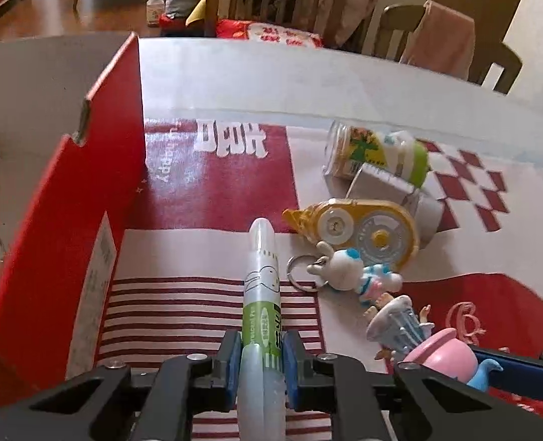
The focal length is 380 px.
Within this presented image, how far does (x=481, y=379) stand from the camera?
13.3 cm

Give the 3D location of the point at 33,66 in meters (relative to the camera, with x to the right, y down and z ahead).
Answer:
(-0.169, -0.115, 0.215)

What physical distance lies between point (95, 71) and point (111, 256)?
0.129 metres

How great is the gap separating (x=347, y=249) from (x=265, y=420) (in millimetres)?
142

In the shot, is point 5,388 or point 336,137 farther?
point 336,137

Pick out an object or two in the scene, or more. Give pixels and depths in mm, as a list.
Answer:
- yellow correction-tape dispenser (361, 229): 239 mm
- red cardboard box (64, 236): 136 mm
- white rabbit keychain (346, 269): 220 mm
- red-and-white tablecloth (215, 196): 273 mm
- green lid (418, 164): 279 mm
- green-and-white glue pen (263, 286): 178 mm

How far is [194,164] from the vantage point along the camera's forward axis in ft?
0.963

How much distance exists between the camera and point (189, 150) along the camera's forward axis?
0.999ft

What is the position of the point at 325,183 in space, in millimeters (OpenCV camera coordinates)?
(44, -30, 303)

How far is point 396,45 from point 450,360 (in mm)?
937

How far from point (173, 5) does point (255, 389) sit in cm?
250.3

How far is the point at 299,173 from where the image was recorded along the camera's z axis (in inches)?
12.04

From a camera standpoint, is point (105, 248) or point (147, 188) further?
point (147, 188)

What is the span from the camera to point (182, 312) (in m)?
0.207

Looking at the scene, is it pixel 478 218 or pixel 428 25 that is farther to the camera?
pixel 428 25

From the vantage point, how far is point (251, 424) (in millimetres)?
114

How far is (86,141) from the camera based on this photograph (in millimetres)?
154

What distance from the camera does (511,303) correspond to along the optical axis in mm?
248
